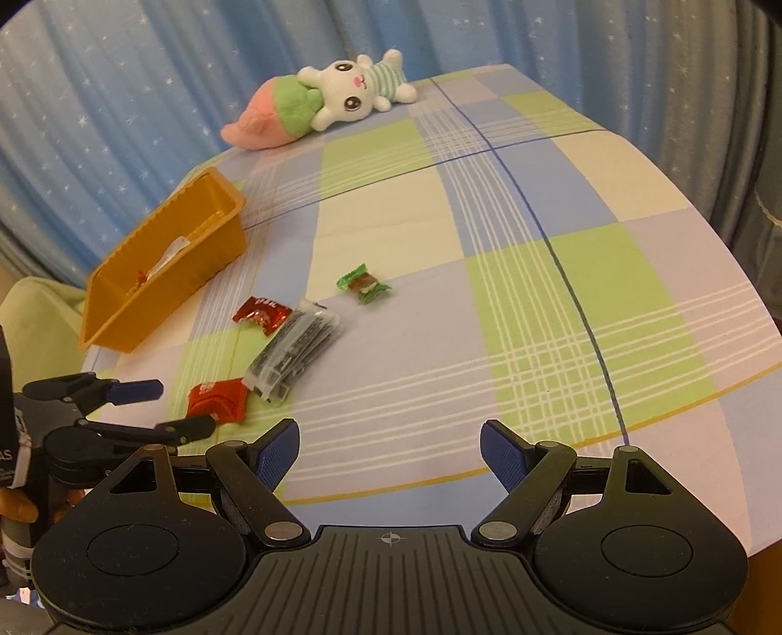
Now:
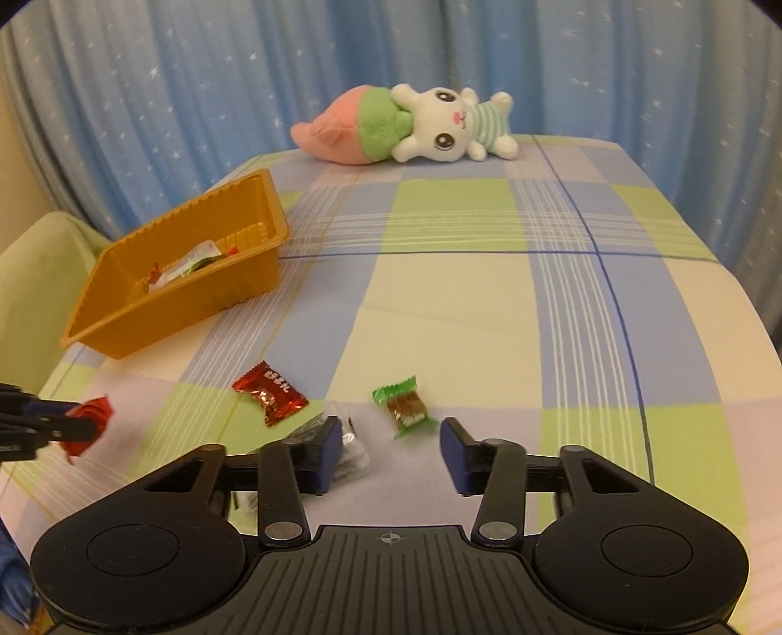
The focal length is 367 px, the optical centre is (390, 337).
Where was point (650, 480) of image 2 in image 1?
[566, 283]
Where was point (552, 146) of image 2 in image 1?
[448, 82]
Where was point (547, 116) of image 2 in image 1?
[440, 57]
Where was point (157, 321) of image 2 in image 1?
[158, 304]
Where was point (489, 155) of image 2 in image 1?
[393, 104]
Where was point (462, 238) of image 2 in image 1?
[382, 170]
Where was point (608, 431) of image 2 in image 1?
[521, 259]
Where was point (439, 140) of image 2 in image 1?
[347, 104]
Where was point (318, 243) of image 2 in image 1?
[270, 209]
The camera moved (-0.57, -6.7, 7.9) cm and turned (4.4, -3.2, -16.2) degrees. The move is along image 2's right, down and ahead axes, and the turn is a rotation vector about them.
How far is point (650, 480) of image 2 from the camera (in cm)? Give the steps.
Match in image 1: (566, 283)
Lens distortion: too large to triangulate
Depth: about 16.5 cm
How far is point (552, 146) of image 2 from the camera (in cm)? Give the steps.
Match in image 1: (448, 82)
Lens distortion: too large to triangulate
Depth: about 52.1 cm
